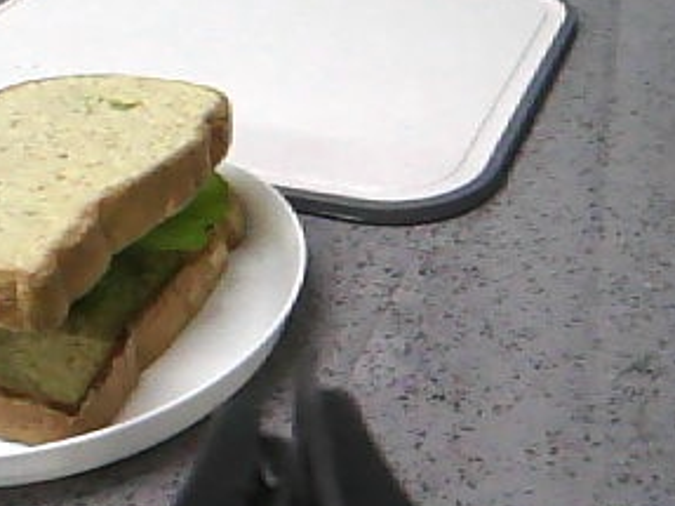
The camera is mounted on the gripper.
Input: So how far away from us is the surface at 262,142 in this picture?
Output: 486 millimetres
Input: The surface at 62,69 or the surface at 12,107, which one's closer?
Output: the surface at 12,107
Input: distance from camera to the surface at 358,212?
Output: 439 millimetres
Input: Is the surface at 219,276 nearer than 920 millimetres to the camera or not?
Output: yep
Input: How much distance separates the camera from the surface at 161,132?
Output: 363 millimetres
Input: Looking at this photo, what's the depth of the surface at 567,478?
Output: 329 millimetres
